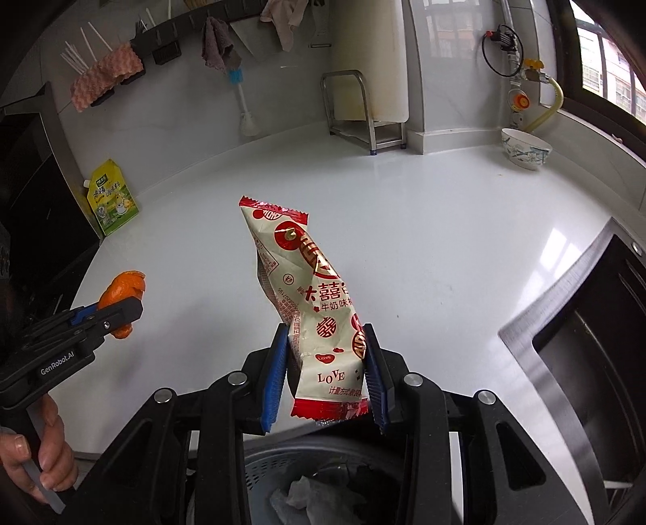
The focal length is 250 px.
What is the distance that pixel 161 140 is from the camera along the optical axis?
0.43 meters

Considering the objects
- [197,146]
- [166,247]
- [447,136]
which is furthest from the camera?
[197,146]

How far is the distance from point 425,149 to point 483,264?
29.0 cm

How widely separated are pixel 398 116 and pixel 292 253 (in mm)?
330

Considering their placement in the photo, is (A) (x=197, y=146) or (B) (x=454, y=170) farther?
(A) (x=197, y=146)

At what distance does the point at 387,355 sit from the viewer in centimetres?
9.1

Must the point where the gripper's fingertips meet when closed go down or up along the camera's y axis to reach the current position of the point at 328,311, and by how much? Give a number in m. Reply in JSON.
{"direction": "up", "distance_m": 0.020}

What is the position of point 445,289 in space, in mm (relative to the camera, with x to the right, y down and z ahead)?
(103, 12, 195)

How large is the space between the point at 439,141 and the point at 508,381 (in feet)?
1.40

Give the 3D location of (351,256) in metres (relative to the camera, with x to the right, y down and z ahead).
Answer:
(0.026, -0.019, 0.242)

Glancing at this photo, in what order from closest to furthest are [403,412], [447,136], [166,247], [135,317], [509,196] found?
1. [403,412]
2. [135,317]
3. [509,196]
4. [166,247]
5. [447,136]

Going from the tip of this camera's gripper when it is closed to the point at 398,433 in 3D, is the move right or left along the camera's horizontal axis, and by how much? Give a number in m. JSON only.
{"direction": "right", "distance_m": 0.021}

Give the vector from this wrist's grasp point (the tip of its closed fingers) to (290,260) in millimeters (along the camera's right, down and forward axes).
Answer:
(-18, -44, -9)

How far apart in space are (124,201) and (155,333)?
1.557ft

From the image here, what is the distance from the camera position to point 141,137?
1.313 ft

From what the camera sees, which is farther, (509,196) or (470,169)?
(470,169)

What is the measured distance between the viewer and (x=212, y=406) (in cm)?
6.1

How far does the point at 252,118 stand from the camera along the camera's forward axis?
479 mm

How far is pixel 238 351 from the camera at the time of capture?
0.19 m

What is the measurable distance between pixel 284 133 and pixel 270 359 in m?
0.59

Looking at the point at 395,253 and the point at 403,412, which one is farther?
the point at 395,253

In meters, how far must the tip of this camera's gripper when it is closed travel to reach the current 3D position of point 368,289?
0.09

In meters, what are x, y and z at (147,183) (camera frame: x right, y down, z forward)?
(-0.448, -0.233, 0.478)

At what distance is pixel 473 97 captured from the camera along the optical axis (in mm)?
344

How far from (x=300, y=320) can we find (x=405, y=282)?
12.7cm

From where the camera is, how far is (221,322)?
21.2cm

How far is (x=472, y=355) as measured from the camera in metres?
0.15
